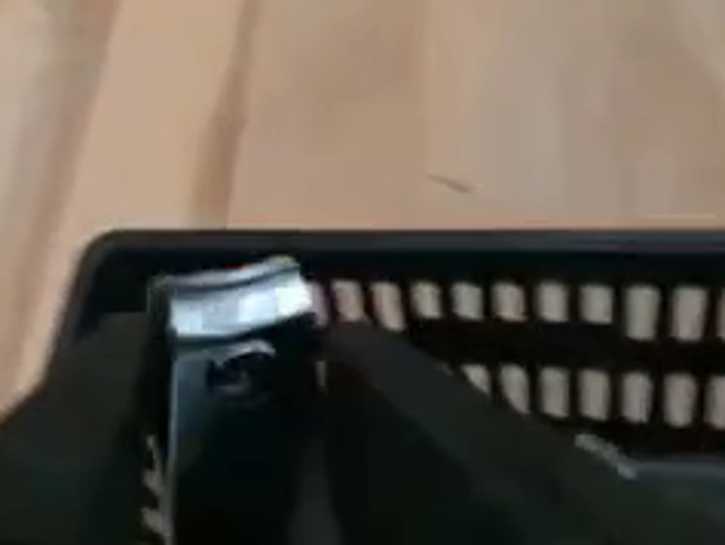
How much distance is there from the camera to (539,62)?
10.10 inches

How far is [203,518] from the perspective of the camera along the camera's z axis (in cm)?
10.0

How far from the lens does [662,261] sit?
168 mm

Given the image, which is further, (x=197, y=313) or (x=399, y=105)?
(x=399, y=105)

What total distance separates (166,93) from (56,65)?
4.2 cm

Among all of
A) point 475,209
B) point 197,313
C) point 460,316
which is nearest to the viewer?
point 197,313

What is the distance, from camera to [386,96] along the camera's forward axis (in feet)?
0.85

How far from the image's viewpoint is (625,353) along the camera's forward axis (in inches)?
7.19

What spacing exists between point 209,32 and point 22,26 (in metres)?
0.07

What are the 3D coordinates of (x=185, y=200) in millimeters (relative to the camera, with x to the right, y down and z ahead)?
(-45, -18, 250)

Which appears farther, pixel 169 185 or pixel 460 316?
pixel 169 185

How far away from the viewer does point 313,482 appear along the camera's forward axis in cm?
10.5

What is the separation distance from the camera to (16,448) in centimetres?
7.0

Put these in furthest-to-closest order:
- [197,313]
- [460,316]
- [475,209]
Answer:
1. [475,209]
2. [460,316]
3. [197,313]

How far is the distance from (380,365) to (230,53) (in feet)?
0.65

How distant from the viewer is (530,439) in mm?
80

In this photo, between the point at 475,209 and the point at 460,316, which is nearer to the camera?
the point at 460,316

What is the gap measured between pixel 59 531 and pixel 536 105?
0.21 m

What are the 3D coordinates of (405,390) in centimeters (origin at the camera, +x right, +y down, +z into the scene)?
(0.3, 1.0, 8.7)

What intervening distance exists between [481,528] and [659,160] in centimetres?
18.0

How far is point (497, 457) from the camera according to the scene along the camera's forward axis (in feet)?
0.25

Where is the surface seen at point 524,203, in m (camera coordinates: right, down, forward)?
(0.035, -0.016, 0.235)

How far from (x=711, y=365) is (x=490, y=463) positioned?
0.12 metres
